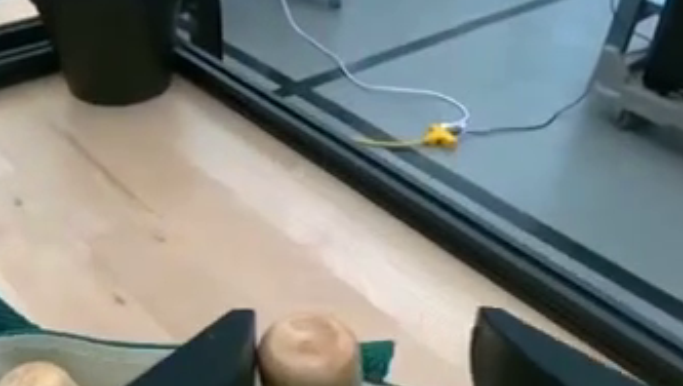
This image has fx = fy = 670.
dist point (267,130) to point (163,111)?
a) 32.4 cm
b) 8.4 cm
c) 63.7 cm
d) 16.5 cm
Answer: b) 8.4 cm
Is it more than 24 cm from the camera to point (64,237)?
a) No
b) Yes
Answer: b) Yes
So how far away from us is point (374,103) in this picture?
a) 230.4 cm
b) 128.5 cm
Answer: a) 230.4 cm
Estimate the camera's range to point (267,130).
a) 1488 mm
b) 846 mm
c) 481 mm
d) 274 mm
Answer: c) 481 mm
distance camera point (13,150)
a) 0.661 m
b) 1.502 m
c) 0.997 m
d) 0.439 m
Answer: d) 0.439 m
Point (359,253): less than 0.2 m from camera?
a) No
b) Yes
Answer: a) No
